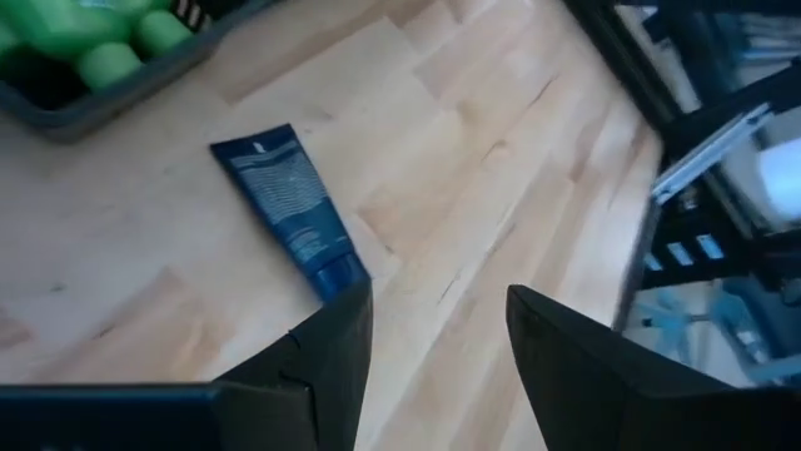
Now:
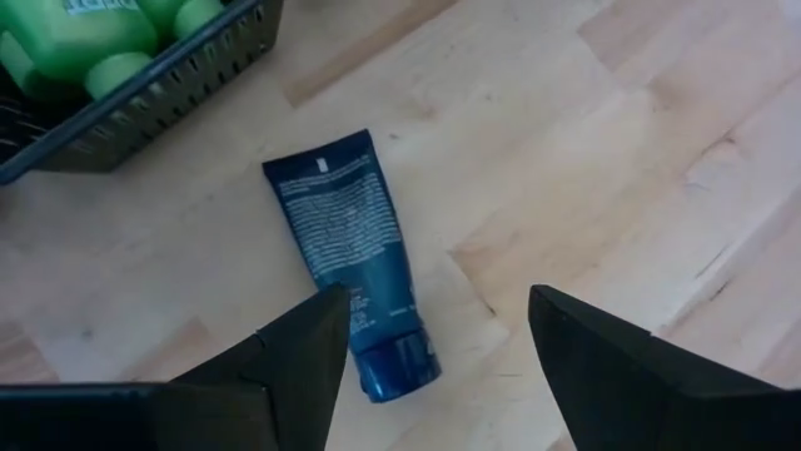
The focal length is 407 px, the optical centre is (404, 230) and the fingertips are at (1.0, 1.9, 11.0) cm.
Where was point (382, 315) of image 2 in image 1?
[331, 241]
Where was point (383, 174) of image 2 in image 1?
[307, 155]
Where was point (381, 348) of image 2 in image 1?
[330, 265]
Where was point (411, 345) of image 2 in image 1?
[349, 262]
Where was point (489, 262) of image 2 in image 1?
[383, 217]
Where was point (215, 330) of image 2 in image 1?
[188, 278]
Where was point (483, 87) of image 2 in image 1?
[361, 102]
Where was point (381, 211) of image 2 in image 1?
[312, 177]
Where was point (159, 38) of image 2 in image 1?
[130, 35]
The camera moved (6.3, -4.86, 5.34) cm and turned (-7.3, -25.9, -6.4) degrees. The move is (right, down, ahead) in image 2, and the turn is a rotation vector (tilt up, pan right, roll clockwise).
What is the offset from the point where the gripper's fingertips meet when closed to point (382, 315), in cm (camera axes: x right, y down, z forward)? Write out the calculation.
Same point in image 1: (331, 241)
Lens distortion: small
With the camera's turn undone = (331, 241) rotated by (7.3, 25.9, 6.4) degrees = (521, 190)
Parallax in x = 521 - 382 = 139 px
Pixels from centre = 521 - 404 = 117 px
Depth = (focal length · move right - pixels from centre · move ahead) / parallax = (407 · 6.3 - 117 · 5.34) / 139 = (2564.1 - 624.78) / 139 = 1939.32 / 139 = 14.0 cm
Right of the camera = (x - centre x) · depth / focal length = (382 - 404) · 14.0 / 407 = -0.8 cm
Down from the camera = (y - centre y) · depth / focal length = (315 - 230) · 14.0 / 407 = 2.9 cm
Offset = (right, down, depth) - fingertips = (-0.8, 2.9, 14.0) - (1.0, 1.9, 11.0) = (-1.8, 1.0, 3.0) cm
Between the fingers? no
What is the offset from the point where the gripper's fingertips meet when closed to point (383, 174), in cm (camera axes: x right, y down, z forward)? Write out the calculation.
Same point in image 1: (307, 155)
Lens distortion: small
With the camera's turn undone = (307, 155) rotated by (7.3, 25.9, 6.4) degrees = (506, 99)
Parallax in x = 506 - 383 = 123 px
Pixels from centre = 506 - 404 = 102 px
Depth = (focal length · move right - pixels from centre · move ahead) / parallax = (407 · 6.3 - 102 · 5.34) / 123 = (2564.1 - 544.68) / 123 = 2019.42 / 123 = 16.4 cm
Right of the camera = (x - centre x) · depth / focal length = (383 - 404) · 16.4 / 407 = -0.8 cm
Down from the camera = (y - centre y) · depth / focal length = (174 - 230) · 16.4 / 407 = -2.3 cm
Offset = (right, down, depth) - fingertips = (-0.8, -2.3, 16.4) - (1.0, 1.9, 11.0) = (-1.8, -4.2, 5.4) cm
Between the fingers? no
